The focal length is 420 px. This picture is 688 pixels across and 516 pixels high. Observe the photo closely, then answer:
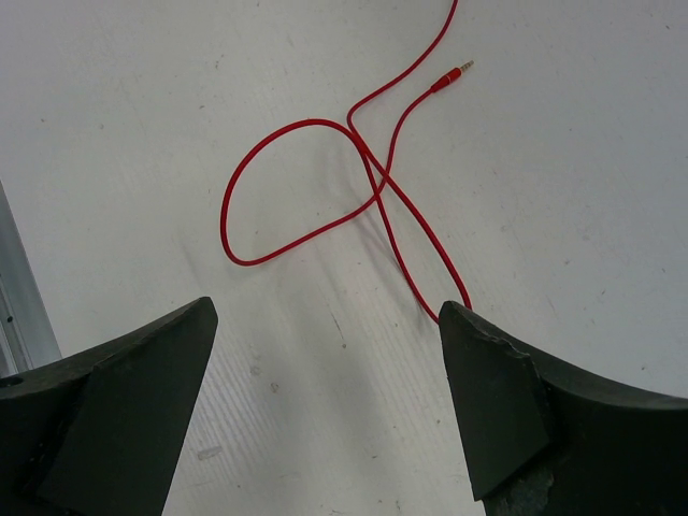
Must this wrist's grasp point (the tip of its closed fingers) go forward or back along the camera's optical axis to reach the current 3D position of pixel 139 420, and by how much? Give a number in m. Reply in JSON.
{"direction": "back", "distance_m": 0.054}

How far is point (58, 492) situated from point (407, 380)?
20.9 centimetres

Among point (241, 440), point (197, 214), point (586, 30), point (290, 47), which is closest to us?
point (241, 440)

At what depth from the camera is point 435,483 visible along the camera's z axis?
9.76 inches

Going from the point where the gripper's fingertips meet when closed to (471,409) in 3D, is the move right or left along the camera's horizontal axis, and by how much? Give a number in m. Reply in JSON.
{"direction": "right", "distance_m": 0.042}

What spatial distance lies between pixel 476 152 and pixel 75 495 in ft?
0.93

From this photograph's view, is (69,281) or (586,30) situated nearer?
(69,281)

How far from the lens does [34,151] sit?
0.27 m

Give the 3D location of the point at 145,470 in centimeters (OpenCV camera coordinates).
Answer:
(-4.7, 4.9, 9.9)

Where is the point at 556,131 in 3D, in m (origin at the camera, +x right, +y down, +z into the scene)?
(0.152, -0.095, 0.299)

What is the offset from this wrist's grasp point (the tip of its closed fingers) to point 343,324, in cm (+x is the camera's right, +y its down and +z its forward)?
(0.6, 2.1, 11.2)

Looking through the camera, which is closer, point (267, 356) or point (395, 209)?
point (267, 356)

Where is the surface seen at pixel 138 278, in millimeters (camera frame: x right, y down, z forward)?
(-127, 9, 258)

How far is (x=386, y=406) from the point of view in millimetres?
254

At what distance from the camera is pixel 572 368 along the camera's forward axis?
3.53 inches

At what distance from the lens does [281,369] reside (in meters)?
0.25

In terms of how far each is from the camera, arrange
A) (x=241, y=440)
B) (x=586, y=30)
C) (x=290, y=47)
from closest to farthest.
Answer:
(x=241, y=440)
(x=290, y=47)
(x=586, y=30)

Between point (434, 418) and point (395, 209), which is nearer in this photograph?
point (434, 418)

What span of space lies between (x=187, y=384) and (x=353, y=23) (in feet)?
0.92

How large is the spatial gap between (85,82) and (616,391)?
33.7 centimetres

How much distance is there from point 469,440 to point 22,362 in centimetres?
26.7

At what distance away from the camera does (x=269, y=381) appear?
0.827 feet

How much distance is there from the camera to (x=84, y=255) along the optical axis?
25.9cm

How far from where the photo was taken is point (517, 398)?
0.09 m

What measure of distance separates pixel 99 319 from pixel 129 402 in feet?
0.63

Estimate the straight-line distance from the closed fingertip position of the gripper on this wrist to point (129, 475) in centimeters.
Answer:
7.7

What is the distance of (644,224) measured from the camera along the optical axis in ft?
0.95
